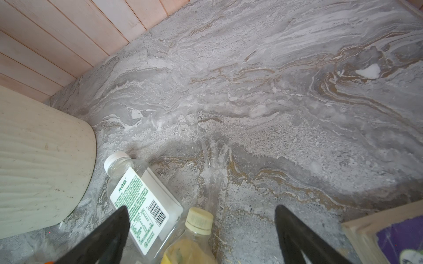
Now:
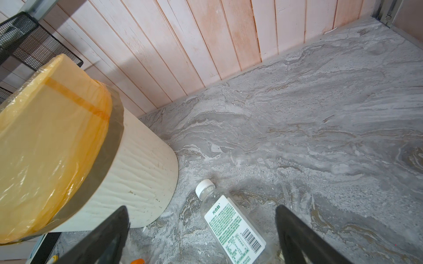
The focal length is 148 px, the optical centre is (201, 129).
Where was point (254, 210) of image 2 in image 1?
[173, 176]
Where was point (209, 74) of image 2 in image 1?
[129, 24]
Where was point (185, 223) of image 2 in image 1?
[103, 207]
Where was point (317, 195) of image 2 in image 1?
[235, 145]
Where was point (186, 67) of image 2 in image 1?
[90, 13]
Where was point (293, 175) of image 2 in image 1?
[212, 128]
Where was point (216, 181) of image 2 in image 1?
[136, 152]
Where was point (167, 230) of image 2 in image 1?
[85, 219]
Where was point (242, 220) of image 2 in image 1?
[148, 192]
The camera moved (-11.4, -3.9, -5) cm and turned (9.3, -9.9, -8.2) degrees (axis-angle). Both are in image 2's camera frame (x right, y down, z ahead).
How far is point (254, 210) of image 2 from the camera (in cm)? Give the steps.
Same point in image 1: (173, 176)
Lens distortion: small, but non-square pixels can throw off triangulation
Depth ≈ 27.2 cm
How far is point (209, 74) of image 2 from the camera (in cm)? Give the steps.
Same point in image 1: (129, 24)
Lens distortion: small, but non-square pixels can throw off triangulation
Depth ≈ 51.0 cm
